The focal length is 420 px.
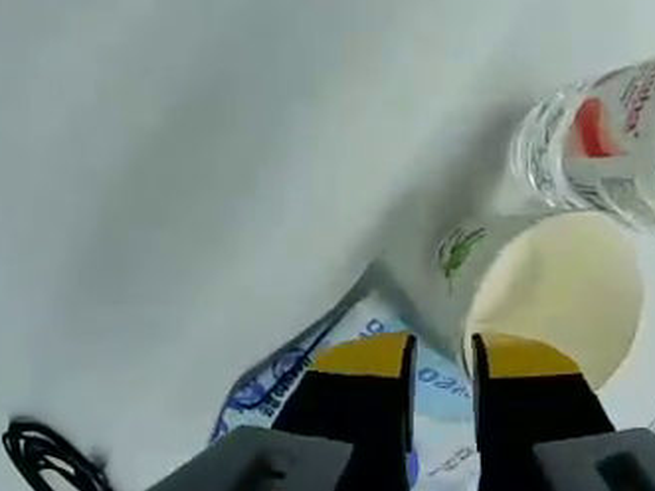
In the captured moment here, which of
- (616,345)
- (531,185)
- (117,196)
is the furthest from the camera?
(117,196)

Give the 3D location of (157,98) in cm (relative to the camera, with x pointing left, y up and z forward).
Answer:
(8.7, 6.5, 18.4)

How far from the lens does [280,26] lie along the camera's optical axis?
175 mm

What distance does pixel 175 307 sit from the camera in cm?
20.3

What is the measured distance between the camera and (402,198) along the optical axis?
18.7cm

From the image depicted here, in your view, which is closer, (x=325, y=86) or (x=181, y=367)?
(x=325, y=86)

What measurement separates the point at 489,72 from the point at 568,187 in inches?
3.20

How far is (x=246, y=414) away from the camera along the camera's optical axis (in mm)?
200

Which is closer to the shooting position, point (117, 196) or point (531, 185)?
point (531, 185)

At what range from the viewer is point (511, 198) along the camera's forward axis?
0.604ft

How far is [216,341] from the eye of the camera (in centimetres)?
20.4

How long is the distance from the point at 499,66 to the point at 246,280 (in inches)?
6.25

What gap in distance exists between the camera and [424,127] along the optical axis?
0.180m

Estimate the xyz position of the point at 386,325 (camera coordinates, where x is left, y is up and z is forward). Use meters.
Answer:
(-0.025, -0.036, 0.181)

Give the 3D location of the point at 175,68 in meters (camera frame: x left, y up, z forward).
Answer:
(0.078, 0.079, 0.181)

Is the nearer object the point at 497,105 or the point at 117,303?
the point at 497,105

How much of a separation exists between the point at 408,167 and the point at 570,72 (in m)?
0.099

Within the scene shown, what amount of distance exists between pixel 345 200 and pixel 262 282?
5.5 centimetres

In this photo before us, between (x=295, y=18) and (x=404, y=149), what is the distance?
80 mm

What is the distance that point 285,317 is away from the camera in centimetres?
20.0

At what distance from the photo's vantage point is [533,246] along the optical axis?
11.2cm

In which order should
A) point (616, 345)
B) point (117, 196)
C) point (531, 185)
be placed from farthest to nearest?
1. point (117, 196)
2. point (531, 185)
3. point (616, 345)

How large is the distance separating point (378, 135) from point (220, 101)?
0.076 meters
